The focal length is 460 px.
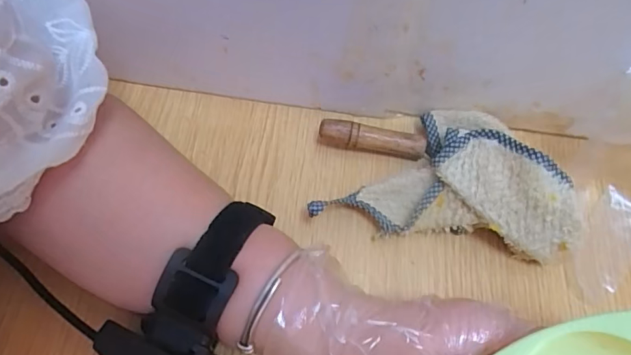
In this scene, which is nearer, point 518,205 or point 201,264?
point 201,264

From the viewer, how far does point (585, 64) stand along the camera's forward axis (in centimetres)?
27.9

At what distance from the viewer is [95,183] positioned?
0.235 metres

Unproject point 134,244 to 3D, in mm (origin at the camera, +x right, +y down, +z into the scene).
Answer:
(-93, 34, 235)

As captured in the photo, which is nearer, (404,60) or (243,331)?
(243,331)

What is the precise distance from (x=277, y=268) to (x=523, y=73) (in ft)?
0.656

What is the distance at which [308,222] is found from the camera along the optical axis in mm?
310

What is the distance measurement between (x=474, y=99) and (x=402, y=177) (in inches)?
3.06

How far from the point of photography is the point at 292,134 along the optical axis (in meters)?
0.341

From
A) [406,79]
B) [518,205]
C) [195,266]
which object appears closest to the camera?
[195,266]

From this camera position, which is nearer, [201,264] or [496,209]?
[201,264]

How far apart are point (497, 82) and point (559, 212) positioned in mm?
93

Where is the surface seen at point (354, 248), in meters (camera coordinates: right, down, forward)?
(0.026, 0.047, 0.304)

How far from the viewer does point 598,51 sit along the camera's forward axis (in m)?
0.268

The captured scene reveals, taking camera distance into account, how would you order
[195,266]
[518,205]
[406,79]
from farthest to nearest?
[406,79] > [518,205] > [195,266]

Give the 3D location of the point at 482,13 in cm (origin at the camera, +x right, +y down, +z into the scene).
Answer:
(9.2, -9.1, 25.3)

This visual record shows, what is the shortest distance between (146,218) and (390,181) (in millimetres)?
157

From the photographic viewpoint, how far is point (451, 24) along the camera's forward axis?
261mm

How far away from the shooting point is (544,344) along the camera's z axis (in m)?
0.177

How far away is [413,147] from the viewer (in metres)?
0.320

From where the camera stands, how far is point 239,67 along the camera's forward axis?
0.327 metres

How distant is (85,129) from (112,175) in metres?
0.028
